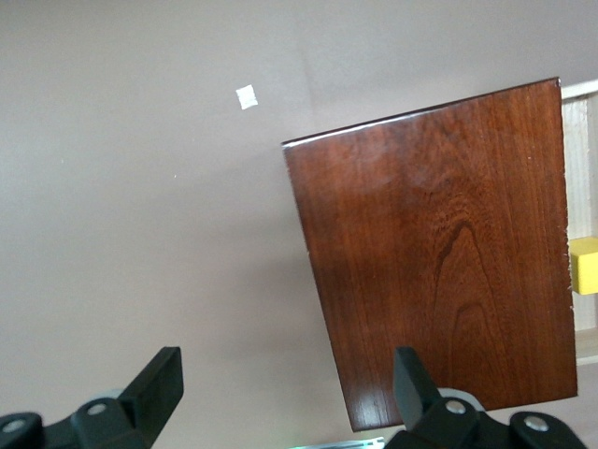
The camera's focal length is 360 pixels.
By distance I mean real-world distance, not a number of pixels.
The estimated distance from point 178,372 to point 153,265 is 19.4 inches.
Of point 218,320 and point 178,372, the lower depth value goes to point 178,372.
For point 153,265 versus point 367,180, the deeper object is point 153,265.
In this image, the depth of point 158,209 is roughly 22.7 inches.
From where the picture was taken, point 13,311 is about 25.2 inches away.
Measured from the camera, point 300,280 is 23.6 inches away.
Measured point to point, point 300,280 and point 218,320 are 6.4 inches apart.
